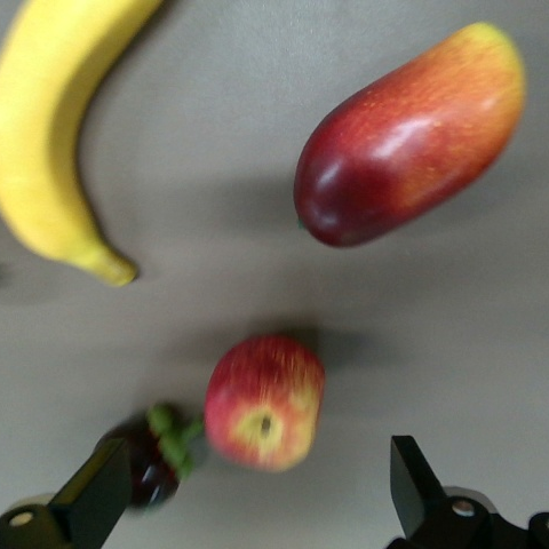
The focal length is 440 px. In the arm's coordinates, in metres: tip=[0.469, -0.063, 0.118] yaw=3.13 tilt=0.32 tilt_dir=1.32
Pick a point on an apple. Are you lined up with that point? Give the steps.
Apple: at (264, 400)
Going straight down, the gripper lands at: (289, 301)
Gap right in the picture ≈ -0.009 m
Gap up in the picture ≈ -0.027 m
Picture right, in the arm's axes = (cos(yaw), sin(yaw)) = (cos(3.13), sin(3.13)) = (-1.000, 0.012)
Picture up, in the arm's axes = (-sin(yaw), cos(yaw)) = (-0.012, -1.000)
Move = gap right × picture right + gap up × picture up = -0.009 × (-1.000, 0.012) + (-0.027) × (-0.012, -1.000) = (0.009, 0.027) m
New position = tip + move = (0.469, -0.063) + (0.009, 0.027) = (0.478, -0.036) m
Distance to move = √(0.009² + 0.027²) = 0.028 m
Lined up (within 0.02 m)? 0.028 ≥ 0.02, so no
